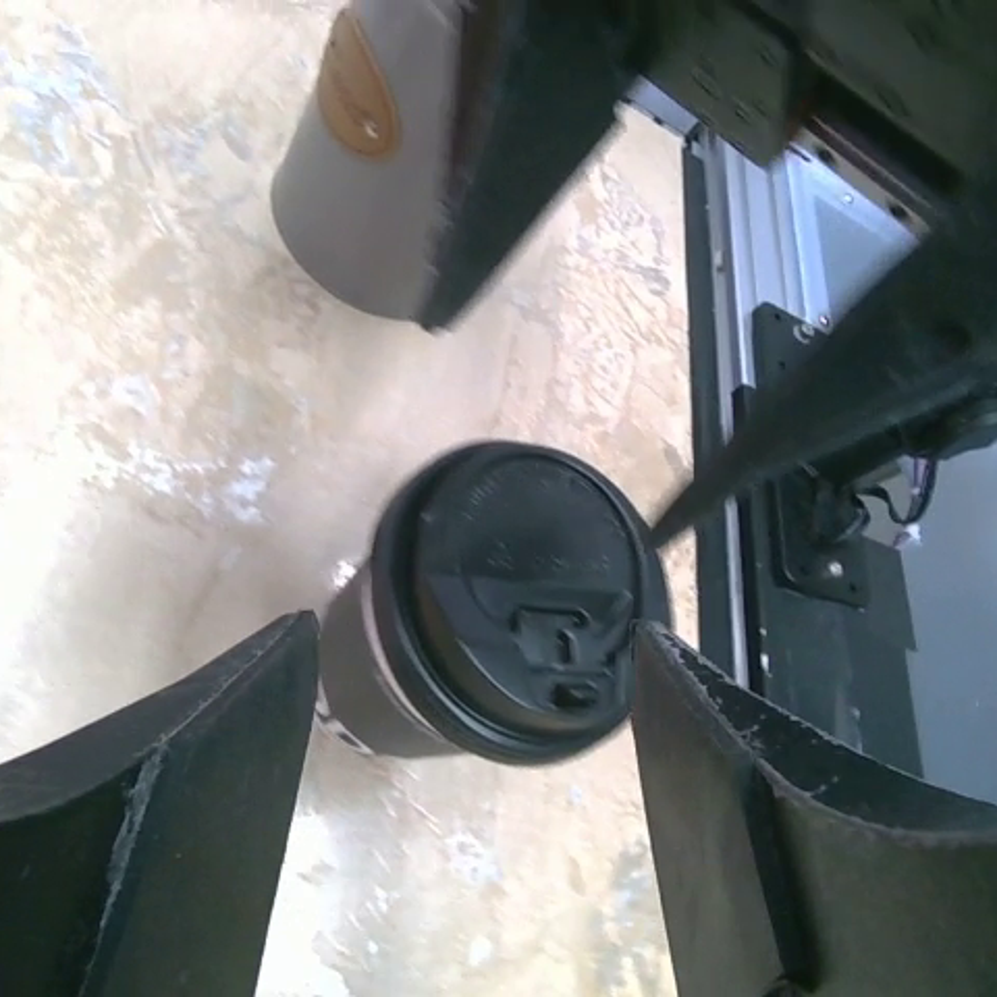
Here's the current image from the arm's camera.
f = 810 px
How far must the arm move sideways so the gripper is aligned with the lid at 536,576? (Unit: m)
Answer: 0.014 m to the right, approximately.
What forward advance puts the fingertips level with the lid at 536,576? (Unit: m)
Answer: 0.047 m ahead.
